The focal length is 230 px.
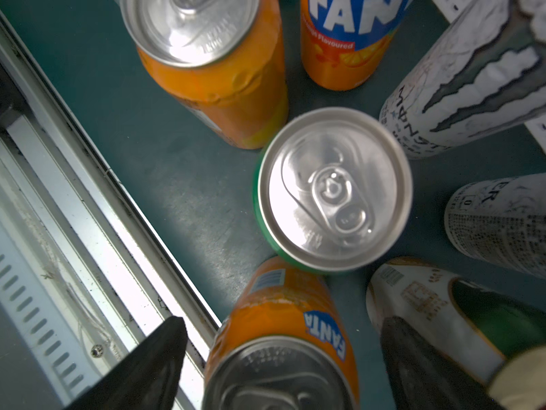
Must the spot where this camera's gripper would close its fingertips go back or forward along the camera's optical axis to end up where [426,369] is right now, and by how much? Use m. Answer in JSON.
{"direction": "back", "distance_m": 0.028}

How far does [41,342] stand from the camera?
20.6 centimetres

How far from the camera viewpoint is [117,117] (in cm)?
21.3

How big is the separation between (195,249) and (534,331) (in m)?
0.20

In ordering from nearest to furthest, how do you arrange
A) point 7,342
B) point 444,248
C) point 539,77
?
point 539,77, point 444,248, point 7,342

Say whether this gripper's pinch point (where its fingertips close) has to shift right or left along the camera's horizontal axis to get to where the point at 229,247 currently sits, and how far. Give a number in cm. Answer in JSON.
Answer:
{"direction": "left", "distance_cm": 4.0}

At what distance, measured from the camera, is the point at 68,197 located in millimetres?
211

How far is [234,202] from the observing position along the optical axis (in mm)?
202

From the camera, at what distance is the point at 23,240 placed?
0.21m

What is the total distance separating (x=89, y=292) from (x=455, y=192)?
321 mm

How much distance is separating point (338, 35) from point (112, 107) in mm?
204

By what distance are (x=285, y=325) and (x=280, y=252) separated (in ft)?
0.08

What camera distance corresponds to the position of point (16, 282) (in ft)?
0.69

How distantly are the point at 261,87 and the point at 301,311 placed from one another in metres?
0.10

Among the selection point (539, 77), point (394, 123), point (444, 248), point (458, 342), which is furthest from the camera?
point (444, 248)

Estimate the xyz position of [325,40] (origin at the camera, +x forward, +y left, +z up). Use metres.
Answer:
(0.136, -0.032, 0.093)

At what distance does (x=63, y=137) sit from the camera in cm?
21.1

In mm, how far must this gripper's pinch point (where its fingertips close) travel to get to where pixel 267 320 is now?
15

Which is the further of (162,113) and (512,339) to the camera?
(162,113)

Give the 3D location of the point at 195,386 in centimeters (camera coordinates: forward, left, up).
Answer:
(19.5, 6.4, -14.0)

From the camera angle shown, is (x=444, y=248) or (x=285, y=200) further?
(x=444, y=248)

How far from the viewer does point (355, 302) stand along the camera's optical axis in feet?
0.63

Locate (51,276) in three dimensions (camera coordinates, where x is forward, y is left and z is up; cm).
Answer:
(20.7, 19.4, -5.8)

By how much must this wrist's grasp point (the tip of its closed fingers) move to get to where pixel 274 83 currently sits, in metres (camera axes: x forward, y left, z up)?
(0.027, 0.002, 0.110)

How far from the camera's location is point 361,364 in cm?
19.0

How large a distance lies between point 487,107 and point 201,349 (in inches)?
9.32
